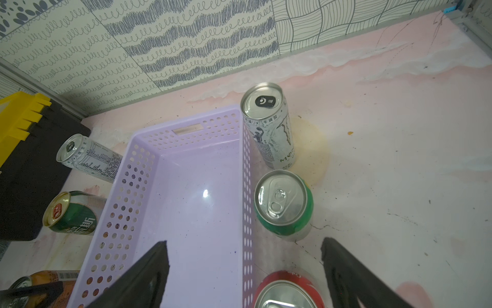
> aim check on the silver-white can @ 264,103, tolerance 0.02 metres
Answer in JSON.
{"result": false}
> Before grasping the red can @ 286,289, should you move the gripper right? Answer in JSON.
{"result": true}
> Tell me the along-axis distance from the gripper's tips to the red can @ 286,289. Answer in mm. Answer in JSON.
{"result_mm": 19}
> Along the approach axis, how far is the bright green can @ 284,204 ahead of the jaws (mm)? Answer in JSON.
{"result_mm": 72}
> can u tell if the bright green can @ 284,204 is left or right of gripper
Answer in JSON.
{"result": "right"}
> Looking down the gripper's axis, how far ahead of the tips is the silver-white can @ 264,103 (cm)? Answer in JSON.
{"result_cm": 14.5}
